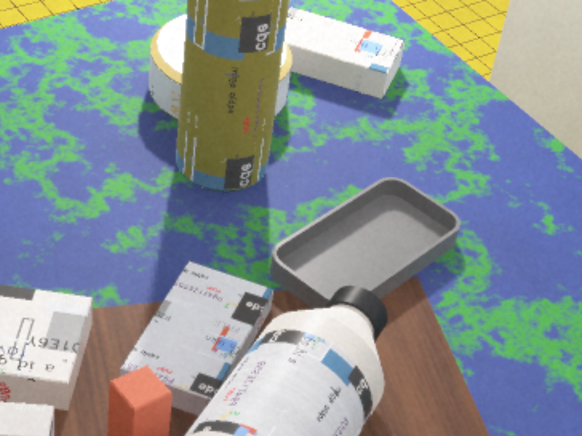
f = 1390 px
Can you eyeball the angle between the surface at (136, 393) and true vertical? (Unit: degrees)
roughly 89°
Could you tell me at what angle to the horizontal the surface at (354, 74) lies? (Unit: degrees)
roughly 89°
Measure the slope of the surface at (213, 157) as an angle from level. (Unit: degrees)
roughly 90°
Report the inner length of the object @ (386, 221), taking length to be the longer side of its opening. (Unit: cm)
roughly 10.3 cm
